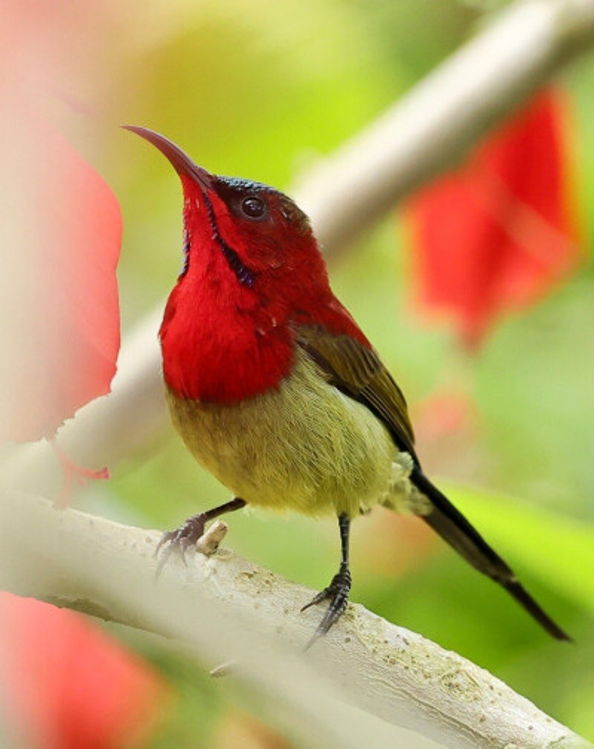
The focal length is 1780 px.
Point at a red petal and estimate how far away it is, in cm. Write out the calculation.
Position in the image: (498, 221)
Edge pixels: (453, 316), (560, 94)
Size in pixels = sqrt((560 - 453)^2 + (316 - 94)^2) = 246 px
True size: about 4.5 cm
Distance from the camera = focal length * true size / size in pixels = 1780 * 4.5 / 246 = 32.6 cm
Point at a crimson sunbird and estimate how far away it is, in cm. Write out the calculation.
Position in the image: (287, 380)
Edge pixels: (135, 126), (559, 638)
Size in pixels = sqrt((559 - 135)^2 + (638 - 126)^2) = 665 px
True size: about 11.1 cm
Distance from the camera = focal length * true size / size in pixels = 1780 * 11.1 / 665 = 29.7 cm
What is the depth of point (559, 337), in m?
0.400
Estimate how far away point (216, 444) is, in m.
0.303
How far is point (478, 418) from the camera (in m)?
0.369
